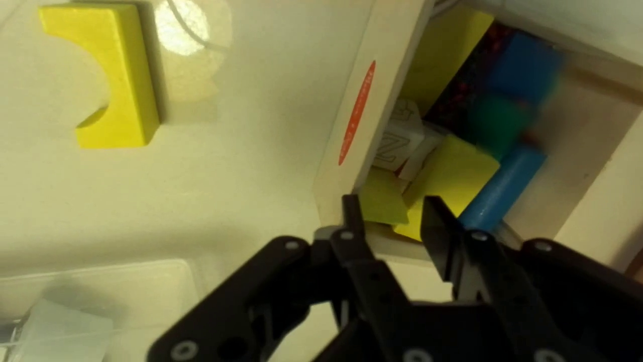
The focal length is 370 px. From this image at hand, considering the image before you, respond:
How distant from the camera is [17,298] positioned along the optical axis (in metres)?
0.240

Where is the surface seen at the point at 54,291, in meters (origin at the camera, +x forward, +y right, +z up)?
(0.242, -0.177, -0.071)

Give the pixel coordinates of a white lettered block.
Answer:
[399,136]

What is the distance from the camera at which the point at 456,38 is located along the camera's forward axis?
0.178 metres

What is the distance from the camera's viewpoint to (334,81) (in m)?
0.206

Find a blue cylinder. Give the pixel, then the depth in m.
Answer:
(503, 186), 0.209 m

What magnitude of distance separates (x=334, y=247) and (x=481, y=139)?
12.0 cm

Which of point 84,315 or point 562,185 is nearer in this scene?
point 562,185

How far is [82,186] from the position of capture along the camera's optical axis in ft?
0.694

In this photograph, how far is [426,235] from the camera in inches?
6.46

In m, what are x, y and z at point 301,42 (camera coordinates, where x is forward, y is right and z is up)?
(0.193, -0.012, 0.073)

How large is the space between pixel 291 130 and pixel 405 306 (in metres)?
0.148

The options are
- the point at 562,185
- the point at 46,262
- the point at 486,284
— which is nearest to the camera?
the point at 486,284

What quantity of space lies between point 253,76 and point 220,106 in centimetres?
2.4

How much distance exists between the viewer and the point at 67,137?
19.7 cm

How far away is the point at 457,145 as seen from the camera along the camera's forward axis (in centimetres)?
18.2

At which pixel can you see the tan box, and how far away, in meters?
[333, 176], 0.196 meters

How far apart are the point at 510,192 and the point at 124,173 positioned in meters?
0.221

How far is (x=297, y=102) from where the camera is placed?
8.19 inches

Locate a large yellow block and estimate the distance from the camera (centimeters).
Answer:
(447, 174), 18.5 centimeters

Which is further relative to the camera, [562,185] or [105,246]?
[105,246]
